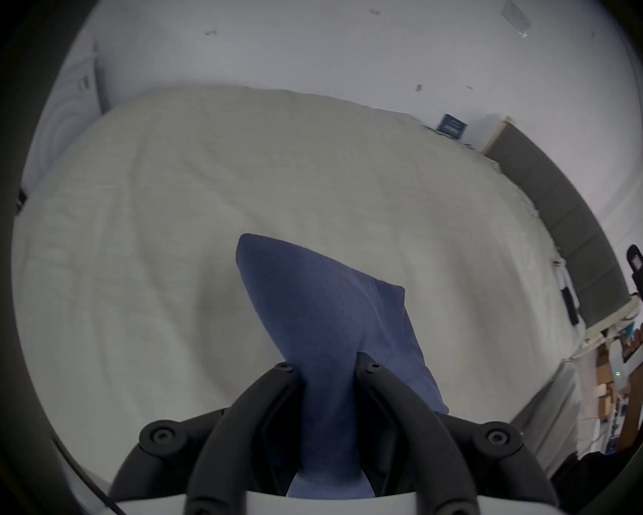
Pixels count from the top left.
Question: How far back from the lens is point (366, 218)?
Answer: 33.9cm

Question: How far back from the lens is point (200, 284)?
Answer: 22.5cm

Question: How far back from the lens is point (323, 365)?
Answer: 9.4cm

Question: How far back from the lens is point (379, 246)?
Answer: 31.7cm

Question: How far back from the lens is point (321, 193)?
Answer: 34.6cm

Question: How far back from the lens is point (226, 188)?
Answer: 30.7cm

